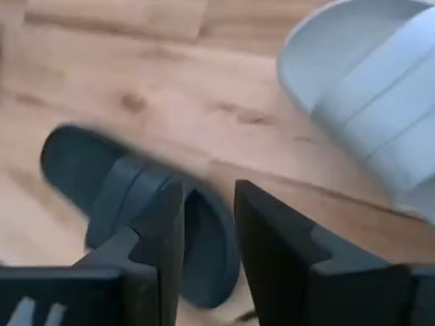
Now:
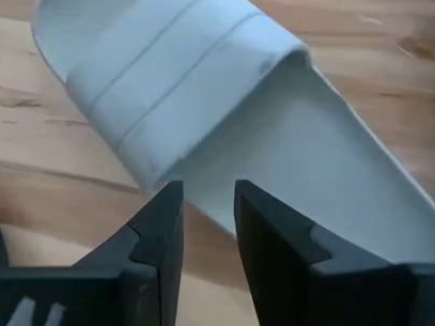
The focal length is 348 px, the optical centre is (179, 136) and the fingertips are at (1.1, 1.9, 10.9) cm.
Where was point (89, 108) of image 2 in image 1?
[337, 128]
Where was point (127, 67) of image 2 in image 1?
[378, 96]
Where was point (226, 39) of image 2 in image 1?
out of view
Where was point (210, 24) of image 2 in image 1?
out of view
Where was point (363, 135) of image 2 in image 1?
out of view
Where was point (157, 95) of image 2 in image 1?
[410, 120]
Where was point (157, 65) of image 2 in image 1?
[409, 94]
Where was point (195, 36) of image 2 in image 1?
out of view
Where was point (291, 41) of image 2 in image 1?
out of view
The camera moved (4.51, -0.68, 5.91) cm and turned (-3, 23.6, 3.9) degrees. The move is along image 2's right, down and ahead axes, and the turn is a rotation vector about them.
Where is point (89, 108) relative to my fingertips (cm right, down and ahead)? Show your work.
In image 1: (337, 128)
Lens distortion: small
With the camera's turn undone = (337, 128) rotated by (3, -23.6, -3.9) degrees = (183, 106)
Disparity in x = 183 − 89 = 94 px
Pixels from centre = 183 − 179 = 4 px
Depth = (focal length × move right − pixels from centre × move ahead) ÷ disparity = (348 × 4.51 − 4 × 5.91) ÷ 94 = (1569.48 − 23.64) ÷ 94 = 1545.84 ÷ 94 = 16.4 cm
Right of the camera = (x − centre x) × depth ÷ focal length = (89 − 179) × 16.4 ÷ 348 = -4.2 cm
Down from the camera = (y − centre y) × depth ÷ focal length = (108 − 136) × 16.4 ÷ 348 = -1.3 cm
From the fingertips = (right, down, depth) − fingertips = (-4.2, -1.3, 16.4) − (1.1, 1.9, 10.9) = (-5.3, -3.2, 5.5) cm
Would the fingertips close on that exact spot? no
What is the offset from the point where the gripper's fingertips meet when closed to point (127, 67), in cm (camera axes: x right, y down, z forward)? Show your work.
In image 1: (378, 96)
Lens distortion: small
With the camera's turn undone = (378, 96) rotated by (3, -23.6, -3.9) degrees = (214, 76)
Disparity in x = 214 − 127 = 87 px
Pixels from centre = 214 − 179 = 35 px
Depth = (focal length × move right − pixels from centre × move ahead) ÷ disparity = (348 × 4.51 − 35 × 5.91) ÷ 87 = (1569.48 − 206.85) ÷ 87 = 1362.63 ÷ 87 = 15.7 cm
Right of the camera = (x − centre x) × depth ÷ focal length = (127 − 179) × 15.7 ÷ 348 = -2.3 cm
Down from the camera = (y − centre y) × depth ÷ focal length = (67 − 136) × 15.7 ÷ 348 = -3.1 cm
From the fingertips = (right, down, depth) − fingertips = (-2.3, -3.1, 15.7) − (1.1, 1.9, 10.9) = (-3.4, -5.0, 4.8) cm
Would the fingertips close on that exact spot? no
